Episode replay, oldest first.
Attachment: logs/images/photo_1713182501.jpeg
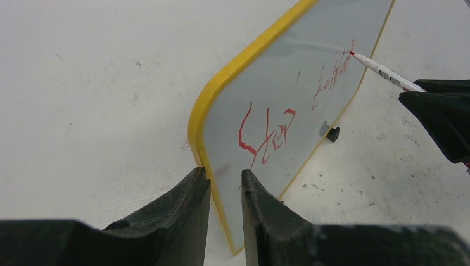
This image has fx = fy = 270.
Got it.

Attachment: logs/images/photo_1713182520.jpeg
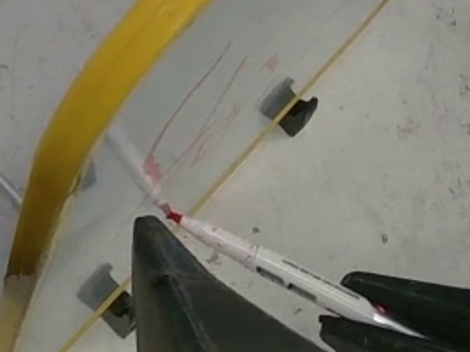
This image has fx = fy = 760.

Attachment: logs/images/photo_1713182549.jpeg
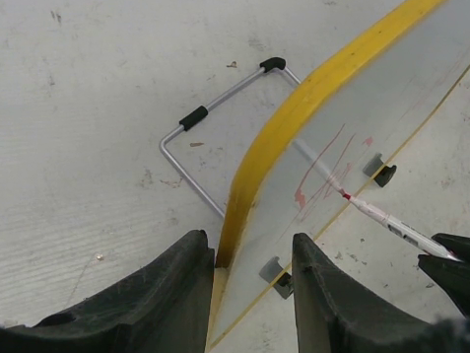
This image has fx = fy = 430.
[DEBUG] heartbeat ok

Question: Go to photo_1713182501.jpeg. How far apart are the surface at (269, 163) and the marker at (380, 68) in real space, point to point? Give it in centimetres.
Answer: 15.5 centimetres.

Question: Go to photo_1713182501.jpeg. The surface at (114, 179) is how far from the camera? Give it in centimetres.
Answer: 36.3 centimetres.

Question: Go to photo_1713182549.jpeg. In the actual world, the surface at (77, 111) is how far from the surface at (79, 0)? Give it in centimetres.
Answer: 10.4 centimetres.

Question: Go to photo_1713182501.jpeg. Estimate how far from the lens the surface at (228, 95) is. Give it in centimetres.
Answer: 13.6 centimetres.

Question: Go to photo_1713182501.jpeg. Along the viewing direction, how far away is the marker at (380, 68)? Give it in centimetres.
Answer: 28.6 centimetres.

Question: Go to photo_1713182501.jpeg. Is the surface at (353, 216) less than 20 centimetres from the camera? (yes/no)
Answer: No.

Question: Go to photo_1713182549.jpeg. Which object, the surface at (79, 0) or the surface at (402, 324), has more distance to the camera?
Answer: The surface at (79, 0).

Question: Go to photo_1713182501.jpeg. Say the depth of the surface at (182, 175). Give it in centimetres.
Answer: 38.4 centimetres.

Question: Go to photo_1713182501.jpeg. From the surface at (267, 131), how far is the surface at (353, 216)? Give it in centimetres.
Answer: 28.9 centimetres.

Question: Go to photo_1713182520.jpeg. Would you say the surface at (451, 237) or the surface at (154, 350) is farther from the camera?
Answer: The surface at (451, 237).

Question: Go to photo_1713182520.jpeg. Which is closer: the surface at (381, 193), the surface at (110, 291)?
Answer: The surface at (110, 291).

